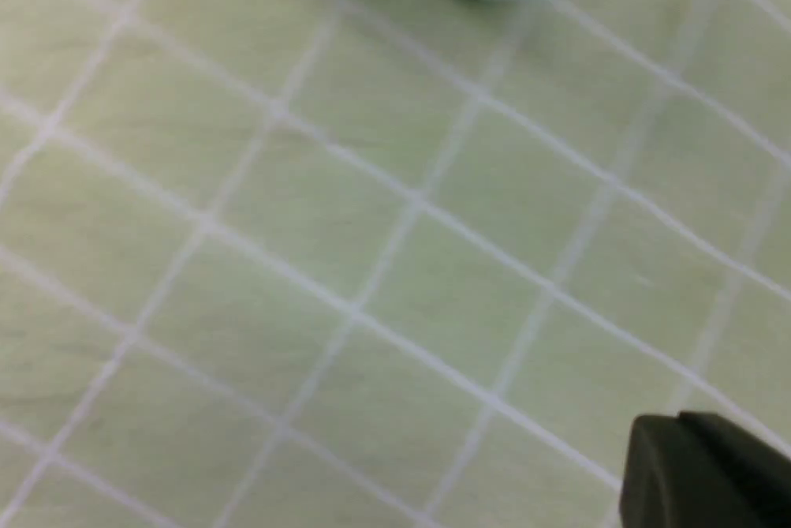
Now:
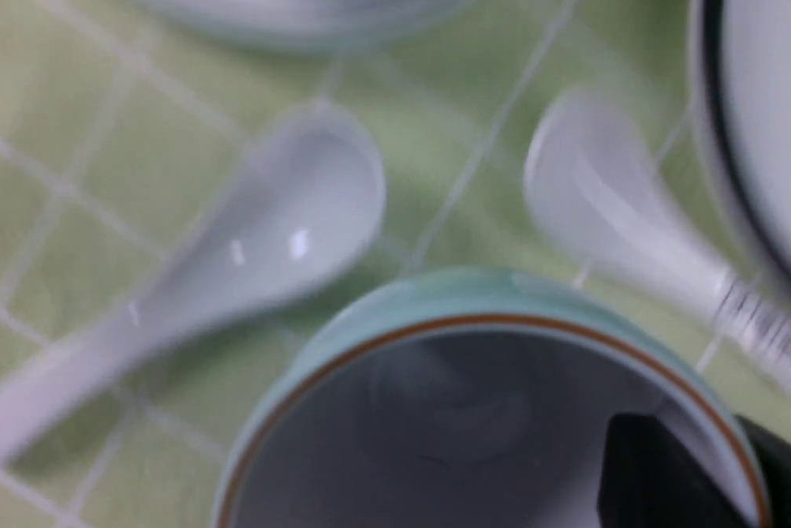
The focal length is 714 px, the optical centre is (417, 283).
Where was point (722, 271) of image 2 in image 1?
out of view
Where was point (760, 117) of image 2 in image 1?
out of view
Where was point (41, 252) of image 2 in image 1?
out of view
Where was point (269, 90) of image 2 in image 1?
out of view
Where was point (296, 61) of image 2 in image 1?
out of view
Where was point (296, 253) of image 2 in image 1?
out of view
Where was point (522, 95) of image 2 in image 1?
out of view
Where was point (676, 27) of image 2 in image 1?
out of view
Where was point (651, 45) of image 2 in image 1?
out of view
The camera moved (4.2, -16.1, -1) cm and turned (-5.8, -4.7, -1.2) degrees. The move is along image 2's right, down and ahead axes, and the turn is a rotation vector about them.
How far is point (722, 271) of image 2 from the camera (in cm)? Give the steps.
In image 1: out of view, so can't triangulate
Depth ≈ 22.2 cm
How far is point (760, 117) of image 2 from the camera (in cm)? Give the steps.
In image 1: out of view, so can't triangulate
Depth ≈ 20.5 cm
